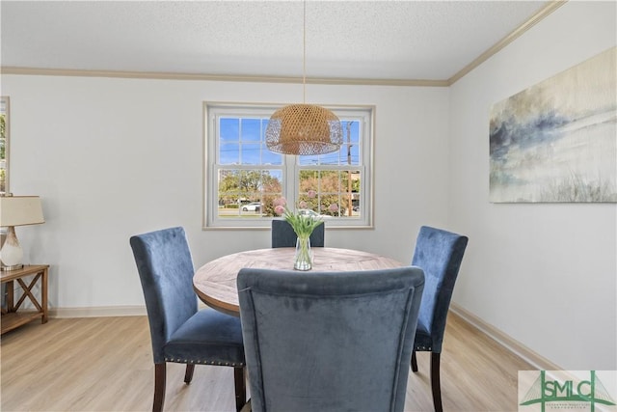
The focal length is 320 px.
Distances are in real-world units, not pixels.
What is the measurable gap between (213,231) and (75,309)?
4.98ft

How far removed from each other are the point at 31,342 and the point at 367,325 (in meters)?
3.02

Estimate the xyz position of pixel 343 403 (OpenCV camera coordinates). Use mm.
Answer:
(102, 570, 914)

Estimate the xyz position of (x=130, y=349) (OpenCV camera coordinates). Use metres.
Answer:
(-1.37, 1.11, 2.44)

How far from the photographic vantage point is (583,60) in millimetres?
1824

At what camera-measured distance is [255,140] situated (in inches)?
133

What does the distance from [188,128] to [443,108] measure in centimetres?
267

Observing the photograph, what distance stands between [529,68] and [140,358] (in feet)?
11.5

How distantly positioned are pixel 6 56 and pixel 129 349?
277cm

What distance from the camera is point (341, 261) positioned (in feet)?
6.44

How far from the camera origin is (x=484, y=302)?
2.78 metres

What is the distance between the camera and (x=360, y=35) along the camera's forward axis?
95.4 inches

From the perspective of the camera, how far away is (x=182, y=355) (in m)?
1.49

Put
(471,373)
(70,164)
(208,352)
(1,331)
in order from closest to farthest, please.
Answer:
(208,352), (471,373), (1,331), (70,164)

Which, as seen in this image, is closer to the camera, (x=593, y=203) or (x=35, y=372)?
(x=593, y=203)

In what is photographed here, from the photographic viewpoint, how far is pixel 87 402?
5.87 ft

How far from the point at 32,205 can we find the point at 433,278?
326cm

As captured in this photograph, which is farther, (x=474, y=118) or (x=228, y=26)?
(x=474, y=118)

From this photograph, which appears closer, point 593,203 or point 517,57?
point 593,203

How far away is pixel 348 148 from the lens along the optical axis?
345 centimetres

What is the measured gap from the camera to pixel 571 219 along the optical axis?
1908mm

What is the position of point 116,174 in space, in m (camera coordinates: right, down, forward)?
(-1.89, -0.31, 3.12)

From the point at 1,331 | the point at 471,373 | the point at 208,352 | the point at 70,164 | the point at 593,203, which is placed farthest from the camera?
the point at 70,164
